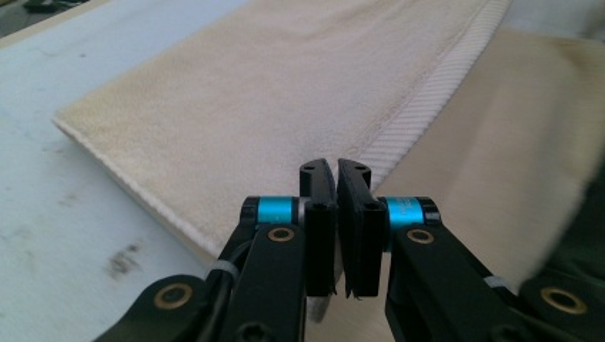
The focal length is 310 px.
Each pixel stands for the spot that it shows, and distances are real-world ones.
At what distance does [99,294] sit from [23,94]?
0.239 metres

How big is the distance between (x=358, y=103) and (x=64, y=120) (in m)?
0.237

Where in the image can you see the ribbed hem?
(428, 107)

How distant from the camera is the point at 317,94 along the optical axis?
0.859ft

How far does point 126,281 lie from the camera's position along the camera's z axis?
18.1 centimetres

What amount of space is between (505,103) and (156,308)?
0.963 ft

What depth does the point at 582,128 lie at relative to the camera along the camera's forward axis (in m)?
0.236

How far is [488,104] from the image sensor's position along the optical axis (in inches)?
10.10

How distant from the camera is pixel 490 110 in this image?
9.95 inches

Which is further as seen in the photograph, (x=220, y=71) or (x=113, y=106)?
(x=220, y=71)

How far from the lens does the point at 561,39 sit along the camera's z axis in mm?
308

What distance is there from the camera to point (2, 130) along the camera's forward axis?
26.5 centimetres

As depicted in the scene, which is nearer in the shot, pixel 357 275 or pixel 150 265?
pixel 357 275

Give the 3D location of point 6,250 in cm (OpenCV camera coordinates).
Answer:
(-18.9, 5.1, 19.7)

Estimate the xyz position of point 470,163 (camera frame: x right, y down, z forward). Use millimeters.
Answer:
(120, -6, 222)

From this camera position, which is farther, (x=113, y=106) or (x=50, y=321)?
(x=113, y=106)

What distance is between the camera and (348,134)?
22.7 centimetres

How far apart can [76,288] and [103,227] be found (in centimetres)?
3.9
